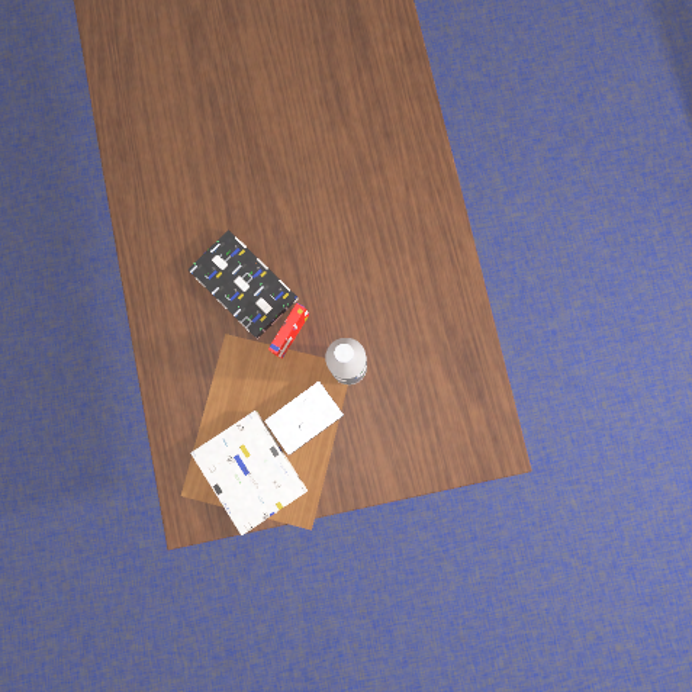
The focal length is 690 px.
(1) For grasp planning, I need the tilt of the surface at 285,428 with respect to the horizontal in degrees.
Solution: 0
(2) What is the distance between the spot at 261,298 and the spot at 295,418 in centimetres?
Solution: 23.4
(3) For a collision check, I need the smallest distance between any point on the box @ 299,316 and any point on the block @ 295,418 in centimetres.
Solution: 7.8
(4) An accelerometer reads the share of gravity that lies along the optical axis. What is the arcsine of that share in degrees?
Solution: 82
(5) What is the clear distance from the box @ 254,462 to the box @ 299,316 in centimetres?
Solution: 10.8
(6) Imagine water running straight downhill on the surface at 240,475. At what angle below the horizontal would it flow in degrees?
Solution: 0
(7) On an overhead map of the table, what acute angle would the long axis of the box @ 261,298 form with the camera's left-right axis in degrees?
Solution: 45
